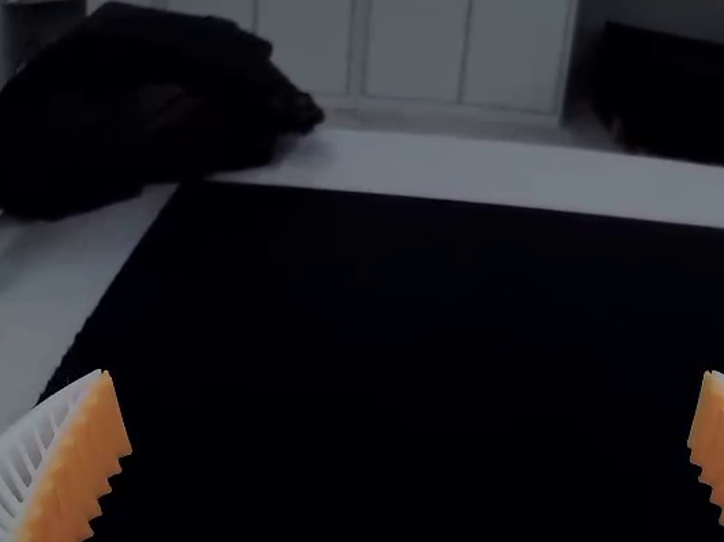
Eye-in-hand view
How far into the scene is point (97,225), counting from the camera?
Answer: 0.77 m
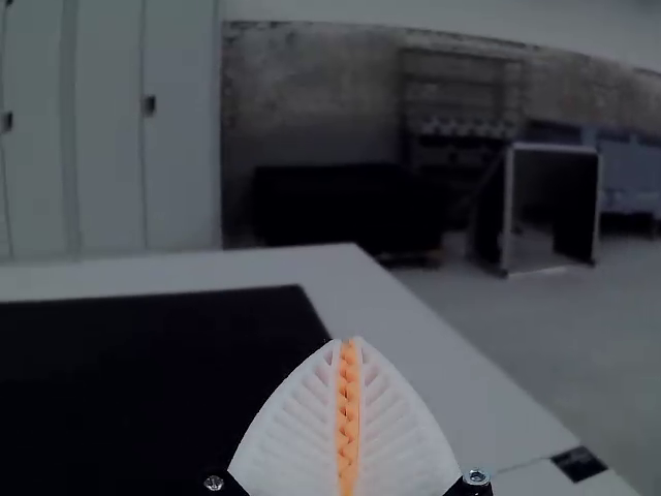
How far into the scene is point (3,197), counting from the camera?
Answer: 3.12 m
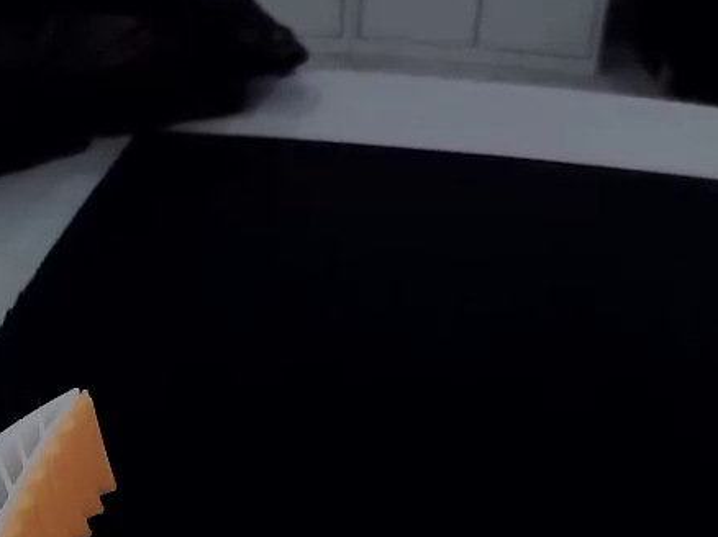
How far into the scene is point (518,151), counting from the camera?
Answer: 0.86 m
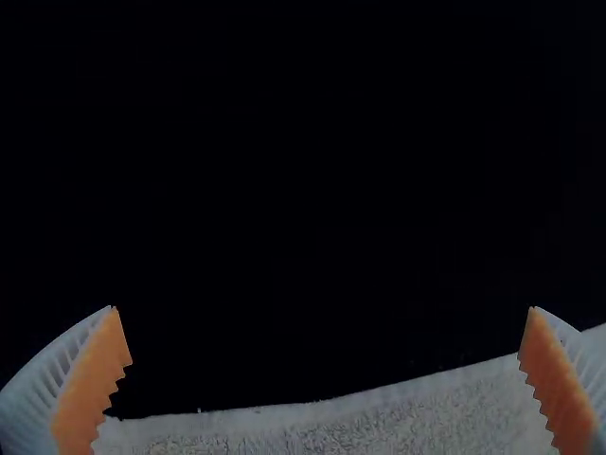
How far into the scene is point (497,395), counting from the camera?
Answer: 0.20 m
